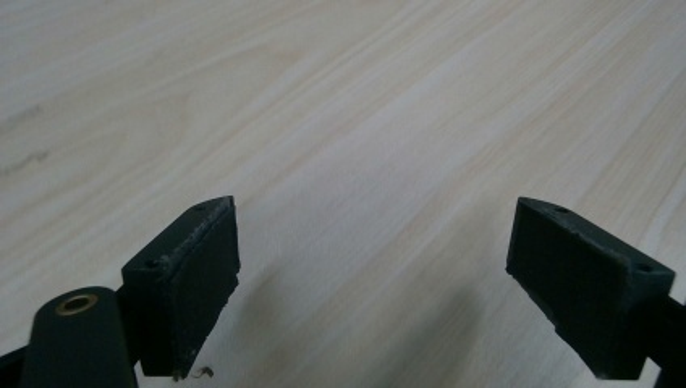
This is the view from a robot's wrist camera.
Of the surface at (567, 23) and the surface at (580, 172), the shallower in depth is the surface at (580, 172).
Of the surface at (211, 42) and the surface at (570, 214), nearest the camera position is the surface at (570, 214).
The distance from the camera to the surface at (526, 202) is 9.0 centimeters.
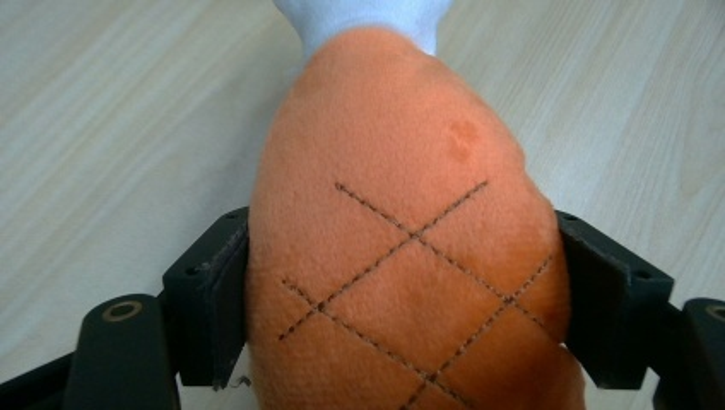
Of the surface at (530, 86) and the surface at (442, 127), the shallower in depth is the surface at (442, 127).
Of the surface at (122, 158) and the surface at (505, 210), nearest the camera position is the surface at (505, 210).
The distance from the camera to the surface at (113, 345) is 5.6 centimeters.
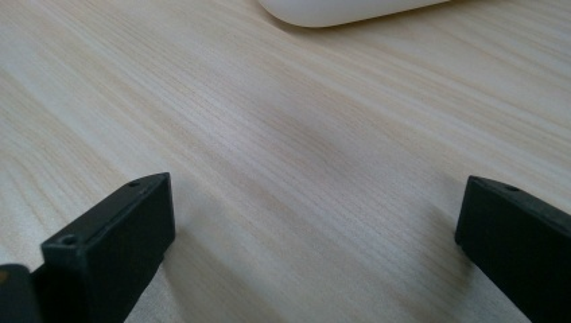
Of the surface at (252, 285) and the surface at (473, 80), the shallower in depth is the surface at (252, 285).
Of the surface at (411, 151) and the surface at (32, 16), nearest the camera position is the surface at (411, 151).
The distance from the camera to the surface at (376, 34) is 14.2 centimeters.
